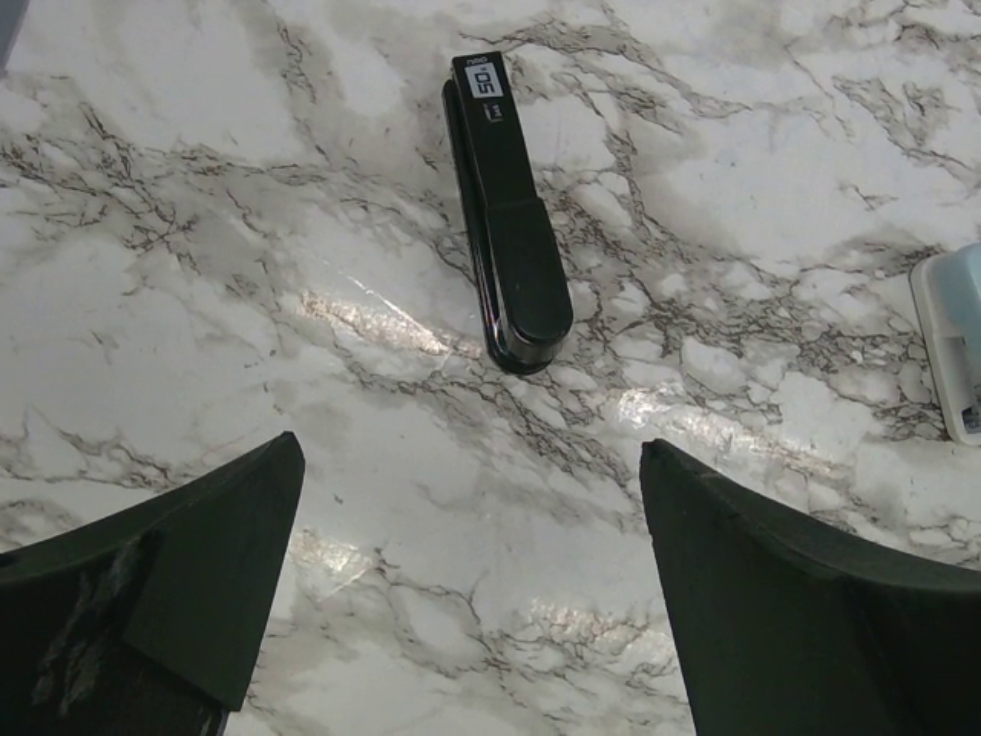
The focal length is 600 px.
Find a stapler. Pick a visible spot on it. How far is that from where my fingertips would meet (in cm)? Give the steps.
Where the fingertips would meet: at (468, 451), depth ~ 14.9 cm
Stapler: at (944, 279), depth ~ 30.7 cm
Forward = object depth - fingertip depth = 30.7 - 14.9 = 15.8 cm
Right of the fingertips ~ 24.0 cm
Down from the fingertips ~ -6.8 cm
Distance = sqrt(forward**2 + right**2 + down**2) = sqrt(15.8**2 + 24.0**2 + (-6.8)**2) = 29.5 cm
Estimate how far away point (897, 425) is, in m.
0.329
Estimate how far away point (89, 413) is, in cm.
29.2
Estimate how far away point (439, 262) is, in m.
0.306
